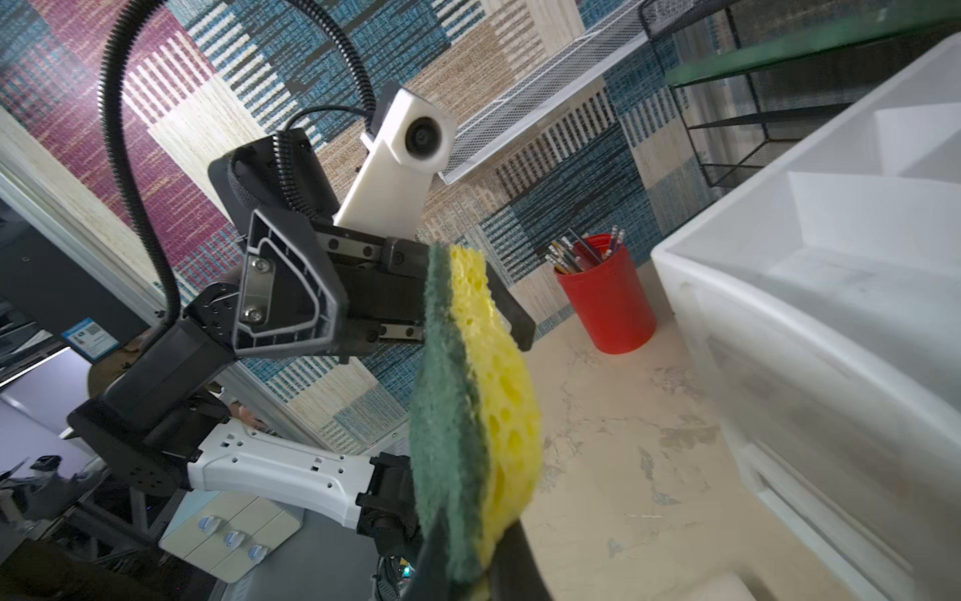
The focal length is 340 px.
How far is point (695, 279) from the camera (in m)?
0.20
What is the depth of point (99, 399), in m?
0.33
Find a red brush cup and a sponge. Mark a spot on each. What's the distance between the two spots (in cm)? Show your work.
Red brush cup: pixel (605, 293), depth ≈ 49.8 cm
Sponge: pixel (458, 456), depth ≈ 7.2 cm
Offset across the image ≈ 20.0 cm
Depth offset = 49.8 - 7.2 = 42.6 cm
Distance = √(offset across the image² + depth offset²) = √(20.0² + 42.6²) = 47.1 cm
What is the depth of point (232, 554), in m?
0.65
